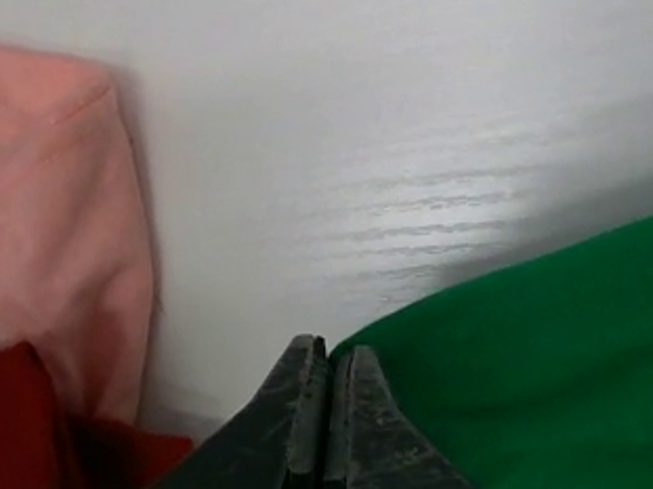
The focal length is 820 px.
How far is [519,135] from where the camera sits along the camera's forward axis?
185 millimetres

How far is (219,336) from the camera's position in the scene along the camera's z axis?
0.712 ft

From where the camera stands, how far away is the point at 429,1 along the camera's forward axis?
190 mm

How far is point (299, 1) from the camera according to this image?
201 mm

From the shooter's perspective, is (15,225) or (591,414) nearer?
(591,414)

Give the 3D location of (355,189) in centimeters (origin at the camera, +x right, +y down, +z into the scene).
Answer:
(0.7, -1.3, 20.0)

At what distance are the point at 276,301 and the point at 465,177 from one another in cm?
5.8

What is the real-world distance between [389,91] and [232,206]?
0.050 m

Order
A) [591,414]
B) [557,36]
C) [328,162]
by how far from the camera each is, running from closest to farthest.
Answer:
[591,414]
[557,36]
[328,162]

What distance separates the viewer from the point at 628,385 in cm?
15.5

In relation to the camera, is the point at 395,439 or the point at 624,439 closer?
the point at 395,439

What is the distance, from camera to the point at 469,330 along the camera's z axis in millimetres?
157

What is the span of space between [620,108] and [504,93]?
0.026 meters

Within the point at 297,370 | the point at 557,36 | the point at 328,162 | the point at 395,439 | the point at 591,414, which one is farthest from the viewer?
the point at 328,162

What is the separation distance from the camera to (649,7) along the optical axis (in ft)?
0.568

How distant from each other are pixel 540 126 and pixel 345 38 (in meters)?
0.051

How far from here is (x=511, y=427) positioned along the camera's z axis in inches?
6.39

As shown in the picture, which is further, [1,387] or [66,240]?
[66,240]

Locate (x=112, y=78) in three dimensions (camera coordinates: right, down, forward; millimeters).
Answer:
(-54, -42, 213)

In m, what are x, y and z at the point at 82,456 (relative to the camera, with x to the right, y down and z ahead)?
(-0.060, 0.053, 0.206)

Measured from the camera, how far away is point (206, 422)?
0.220 m

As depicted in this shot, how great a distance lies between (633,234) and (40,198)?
13.9 centimetres
